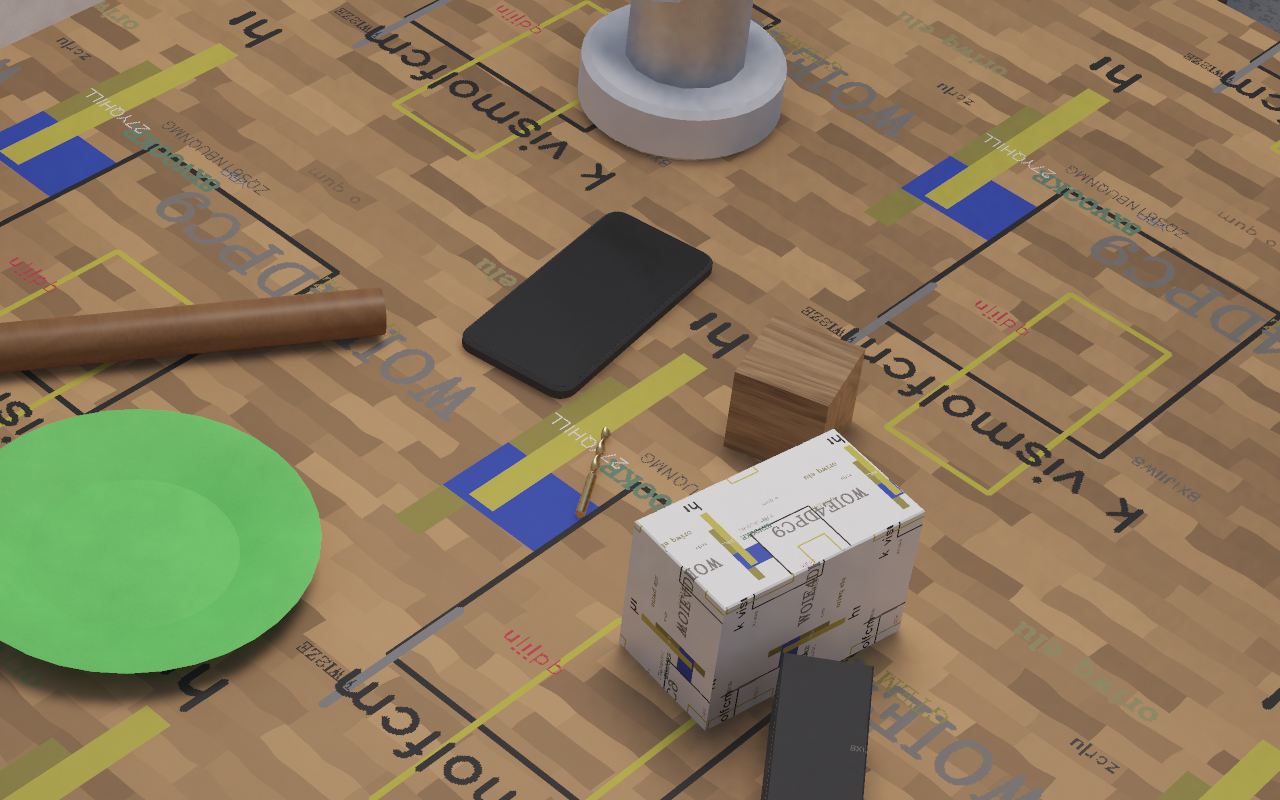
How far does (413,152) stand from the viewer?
5.358 feet

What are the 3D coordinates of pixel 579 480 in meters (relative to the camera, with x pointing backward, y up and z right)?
(-1.447, -0.040, -0.030)

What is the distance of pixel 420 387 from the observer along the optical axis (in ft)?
4.879

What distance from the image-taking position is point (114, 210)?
1.570 meters

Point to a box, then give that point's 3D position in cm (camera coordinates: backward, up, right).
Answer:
[768,575], at (-129.5, -7.8, 5.7)

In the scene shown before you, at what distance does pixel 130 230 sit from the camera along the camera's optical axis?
5.114 feet

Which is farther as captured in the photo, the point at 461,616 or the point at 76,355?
the point at 76,355

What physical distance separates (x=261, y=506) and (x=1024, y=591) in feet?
1.221

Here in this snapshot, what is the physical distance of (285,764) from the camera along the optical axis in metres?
1.293

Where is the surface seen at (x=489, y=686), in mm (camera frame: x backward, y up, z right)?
(-1339, -132, -69)

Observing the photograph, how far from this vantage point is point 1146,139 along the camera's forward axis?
1.709 m

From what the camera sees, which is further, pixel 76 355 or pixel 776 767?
pixel 76 355

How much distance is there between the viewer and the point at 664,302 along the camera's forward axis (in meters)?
1.543

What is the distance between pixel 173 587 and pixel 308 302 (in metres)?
0.194

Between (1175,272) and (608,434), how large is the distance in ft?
1.175

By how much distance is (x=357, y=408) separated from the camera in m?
1.471

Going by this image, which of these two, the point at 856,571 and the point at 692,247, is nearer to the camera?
the point at 856,571

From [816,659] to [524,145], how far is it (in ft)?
1.489
